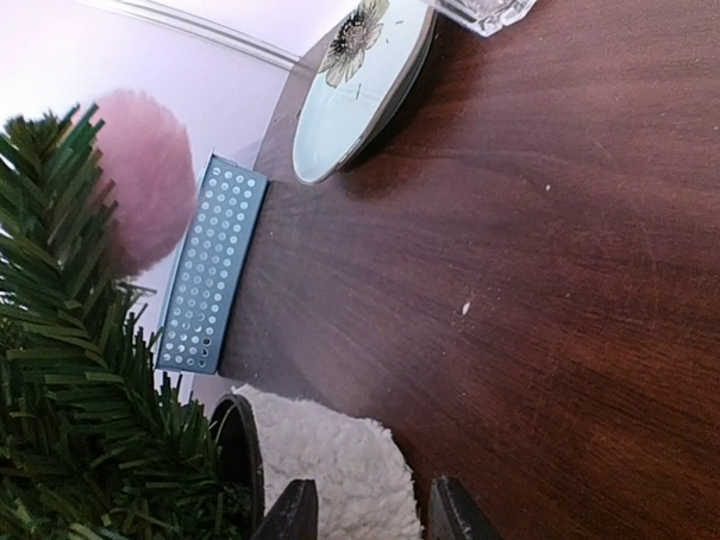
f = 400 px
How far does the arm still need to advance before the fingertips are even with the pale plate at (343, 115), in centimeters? 26.1 cm
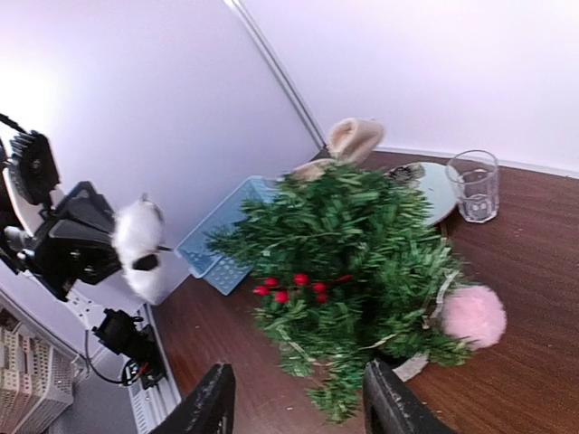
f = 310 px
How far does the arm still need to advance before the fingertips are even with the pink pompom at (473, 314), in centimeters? 8.7 cm
